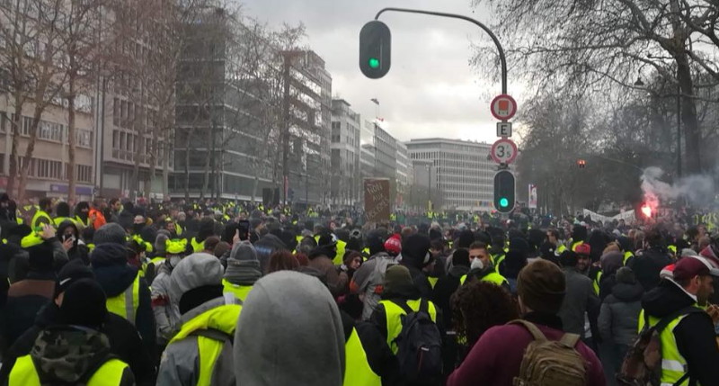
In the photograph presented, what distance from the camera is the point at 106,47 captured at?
33.7m

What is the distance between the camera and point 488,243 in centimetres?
1282

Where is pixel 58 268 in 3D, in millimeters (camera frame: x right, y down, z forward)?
(-2676, 672, 7879)

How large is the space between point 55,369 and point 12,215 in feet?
43.2

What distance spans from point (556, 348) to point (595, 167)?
74.0 m

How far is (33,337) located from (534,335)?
2433 mm

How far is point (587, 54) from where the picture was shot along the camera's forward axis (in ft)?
68.1

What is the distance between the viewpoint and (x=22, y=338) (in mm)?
4332

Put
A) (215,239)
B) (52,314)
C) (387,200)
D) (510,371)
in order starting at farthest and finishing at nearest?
(387,200) > (215,239) > (52,314) > (510,371)

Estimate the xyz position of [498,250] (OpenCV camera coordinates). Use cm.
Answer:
(188, 78, 1199)

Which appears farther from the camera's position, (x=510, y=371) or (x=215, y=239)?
(x=215, y=239)

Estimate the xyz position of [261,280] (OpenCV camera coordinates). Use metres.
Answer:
(-0.30, 0.27, 2.69)

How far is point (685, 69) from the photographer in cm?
2195

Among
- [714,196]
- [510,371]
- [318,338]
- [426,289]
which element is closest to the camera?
[318,338]

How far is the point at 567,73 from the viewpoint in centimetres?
2136

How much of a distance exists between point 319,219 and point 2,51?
538 inches

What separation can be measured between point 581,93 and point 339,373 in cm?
1976

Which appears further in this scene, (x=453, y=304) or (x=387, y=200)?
(x=387, y=200)

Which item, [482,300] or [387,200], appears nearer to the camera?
[482,300]

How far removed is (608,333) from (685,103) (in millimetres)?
19313

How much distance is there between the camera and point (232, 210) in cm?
3672

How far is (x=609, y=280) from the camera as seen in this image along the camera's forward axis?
959 cm

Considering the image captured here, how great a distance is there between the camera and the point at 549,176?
76.6m
